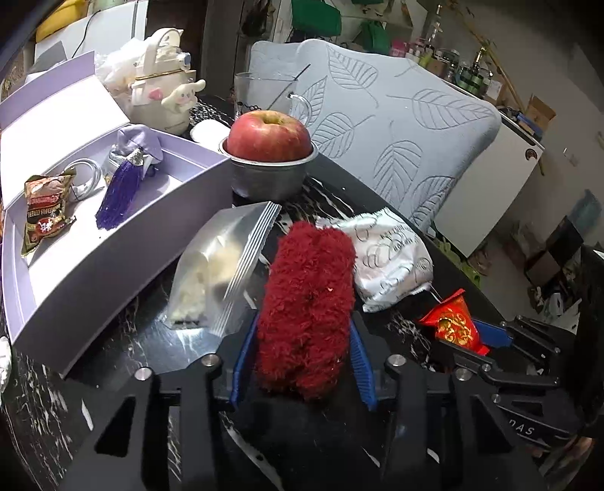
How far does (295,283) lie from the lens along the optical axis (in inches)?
4.36

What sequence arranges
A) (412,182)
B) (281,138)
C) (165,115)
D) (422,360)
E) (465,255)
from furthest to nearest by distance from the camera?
1. (465,255)
2. (412,182)
3. (165,115)
4. (281,138)
5. (422,360)

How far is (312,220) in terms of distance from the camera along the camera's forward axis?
8.85 inches

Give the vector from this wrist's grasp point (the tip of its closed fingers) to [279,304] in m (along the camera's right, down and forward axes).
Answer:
(-0.010, -0.012, -0.025)

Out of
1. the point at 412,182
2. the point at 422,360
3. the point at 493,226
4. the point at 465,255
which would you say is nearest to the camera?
the point at 422,360

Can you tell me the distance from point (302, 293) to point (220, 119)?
42.8 centimetres

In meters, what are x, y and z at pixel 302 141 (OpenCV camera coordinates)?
(0.002, -0.101, 0.187)

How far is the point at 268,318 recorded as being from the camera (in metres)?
0.104

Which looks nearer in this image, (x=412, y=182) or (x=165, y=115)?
(x=165, y=115)

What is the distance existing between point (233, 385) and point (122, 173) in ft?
0.692

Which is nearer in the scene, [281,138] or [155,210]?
[155,210]

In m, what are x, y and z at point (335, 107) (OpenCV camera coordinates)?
(0.069, -0.295, 0.392)

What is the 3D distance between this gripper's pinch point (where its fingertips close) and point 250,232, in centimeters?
5.9

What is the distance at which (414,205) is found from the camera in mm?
347

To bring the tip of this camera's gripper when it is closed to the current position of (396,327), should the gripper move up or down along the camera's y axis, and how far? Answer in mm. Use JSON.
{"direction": "down", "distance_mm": 21}

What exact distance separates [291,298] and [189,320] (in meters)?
0.080

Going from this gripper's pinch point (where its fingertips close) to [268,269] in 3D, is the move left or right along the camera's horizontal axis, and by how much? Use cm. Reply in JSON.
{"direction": "left", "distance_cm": 2.4}

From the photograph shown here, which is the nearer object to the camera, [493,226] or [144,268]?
[144,268]

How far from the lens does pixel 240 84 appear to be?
0.228 m

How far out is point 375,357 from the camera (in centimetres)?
8.1

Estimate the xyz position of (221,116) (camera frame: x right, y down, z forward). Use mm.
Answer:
(-163, -287, 397)

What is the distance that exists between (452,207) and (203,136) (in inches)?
59.33

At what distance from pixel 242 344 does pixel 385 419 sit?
0.110 metres

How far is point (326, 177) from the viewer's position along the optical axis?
28.4 centimetres

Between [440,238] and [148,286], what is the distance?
63.88 inches

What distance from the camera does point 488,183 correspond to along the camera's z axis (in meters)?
1.001

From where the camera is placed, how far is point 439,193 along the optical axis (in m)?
0.317
